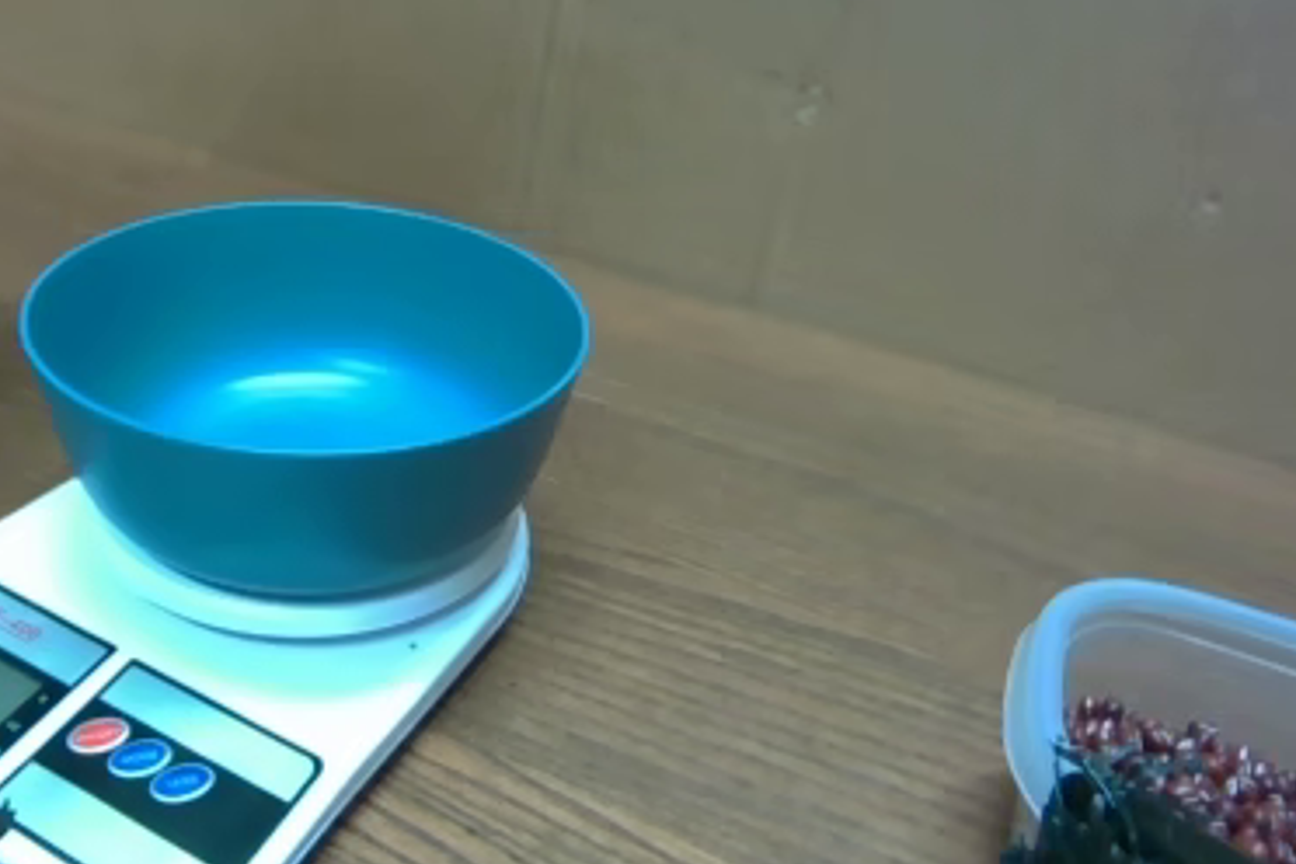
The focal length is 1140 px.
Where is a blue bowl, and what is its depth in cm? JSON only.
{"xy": [308, 360], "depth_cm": 42.1}
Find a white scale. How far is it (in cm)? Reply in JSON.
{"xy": [175, 715], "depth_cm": 30.5}
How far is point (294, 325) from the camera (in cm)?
41.9
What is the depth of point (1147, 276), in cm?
53.8
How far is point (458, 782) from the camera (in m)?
0.32
